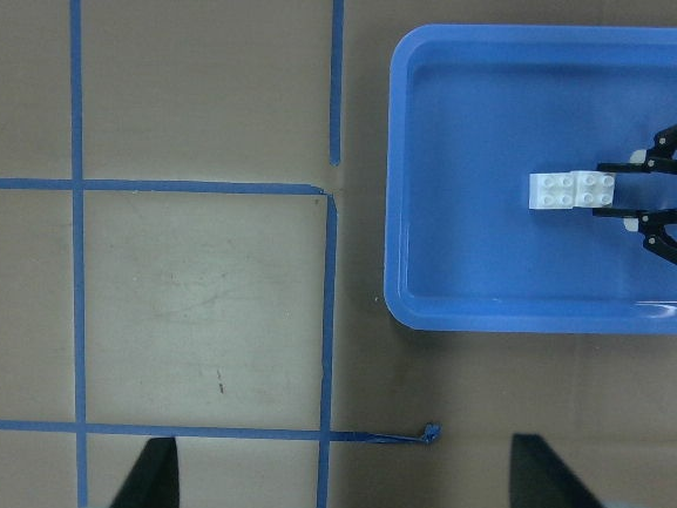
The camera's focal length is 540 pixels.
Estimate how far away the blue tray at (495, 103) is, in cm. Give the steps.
Real size ≈ 26.1 cm
Opposite edges: (530, 27), (530, 330)
Size in pixels = 330 - 27 = 303 px
Distance = focal length × real size / size in pixels = 540 × 26.1 / 303 = 46.5 cm
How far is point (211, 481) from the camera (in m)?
0.54
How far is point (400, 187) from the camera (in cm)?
47.5
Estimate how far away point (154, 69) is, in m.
0.50
